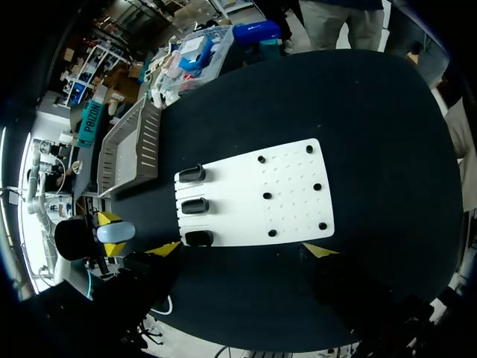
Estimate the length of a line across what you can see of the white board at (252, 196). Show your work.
True size ≈ 15.8 cm
Edge pixels: (245, 154), (260, 244)
Size in pixels = √((260 - 245)² + (244 - 154)²) = 91 px
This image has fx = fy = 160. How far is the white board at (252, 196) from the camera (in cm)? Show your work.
Distance = focal length · true size / size in pixels = 160 · 15.8 / 91 = 27.8 cm
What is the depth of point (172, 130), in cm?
36.5
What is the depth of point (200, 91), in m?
0.344
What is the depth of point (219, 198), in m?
0.285
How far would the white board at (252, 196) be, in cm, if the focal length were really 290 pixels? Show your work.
Distance = focal length · true size / size in pixels = 290 · 15.8 / 91 = 50.4 cm
